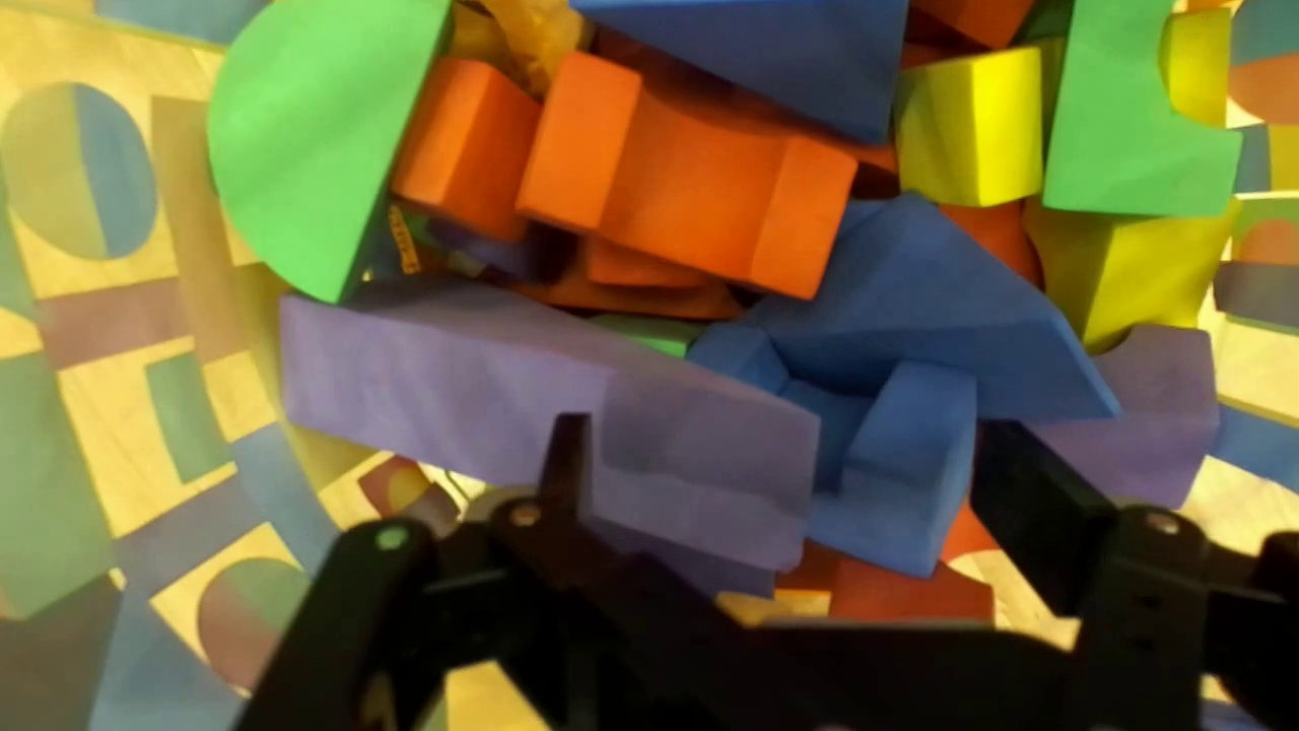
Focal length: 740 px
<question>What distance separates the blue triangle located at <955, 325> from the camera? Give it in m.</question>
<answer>about 0.174 meters</answer>
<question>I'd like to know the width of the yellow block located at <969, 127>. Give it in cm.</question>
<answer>about 3.9 centimeters</answer>
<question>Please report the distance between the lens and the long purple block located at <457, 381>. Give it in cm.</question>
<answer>about 18.0 centimeters</answer>
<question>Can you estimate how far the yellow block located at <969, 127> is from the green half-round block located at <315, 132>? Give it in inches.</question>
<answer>about 6.2 inches</answer>
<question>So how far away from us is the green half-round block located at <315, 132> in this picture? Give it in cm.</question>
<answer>about 16.8 centimeters</answer>
